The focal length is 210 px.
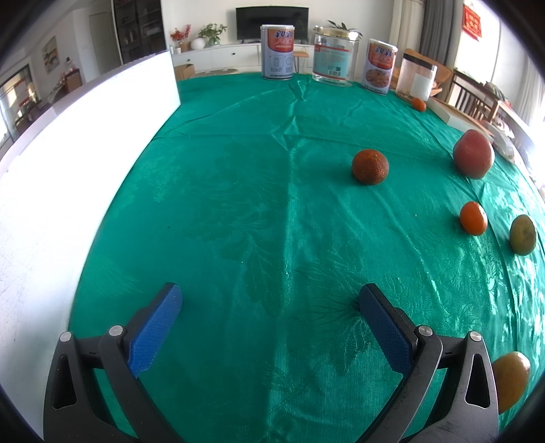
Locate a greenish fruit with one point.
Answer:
(523, 234)

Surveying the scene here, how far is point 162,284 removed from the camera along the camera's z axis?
11.1 cm

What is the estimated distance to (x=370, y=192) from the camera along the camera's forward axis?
154 millimetres

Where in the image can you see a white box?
(85, 143)

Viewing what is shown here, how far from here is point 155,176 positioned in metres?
0.17

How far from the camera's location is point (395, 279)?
0.366ft

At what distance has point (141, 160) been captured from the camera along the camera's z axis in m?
0.18

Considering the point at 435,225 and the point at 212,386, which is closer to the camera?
the point at 212,386

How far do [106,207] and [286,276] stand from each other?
0.16 m

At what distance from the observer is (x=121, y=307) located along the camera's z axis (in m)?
0.10

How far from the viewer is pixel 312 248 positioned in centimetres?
12.6

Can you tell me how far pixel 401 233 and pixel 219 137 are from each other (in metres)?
0.19

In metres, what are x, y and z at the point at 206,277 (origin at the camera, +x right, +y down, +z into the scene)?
(-0.036, 0.031, 0.115)

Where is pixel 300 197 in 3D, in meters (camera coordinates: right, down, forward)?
(0.022, -0.019, 0.150)

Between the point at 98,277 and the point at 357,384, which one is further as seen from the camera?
the point at 98,277

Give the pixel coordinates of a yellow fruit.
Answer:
(509, 380)

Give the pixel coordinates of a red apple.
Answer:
[474,154]

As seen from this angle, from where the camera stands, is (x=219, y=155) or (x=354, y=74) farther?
(x=354, y=74)

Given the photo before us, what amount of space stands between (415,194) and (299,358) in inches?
6.43

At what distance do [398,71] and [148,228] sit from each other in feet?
1.82

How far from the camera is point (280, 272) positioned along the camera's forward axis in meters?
0.12
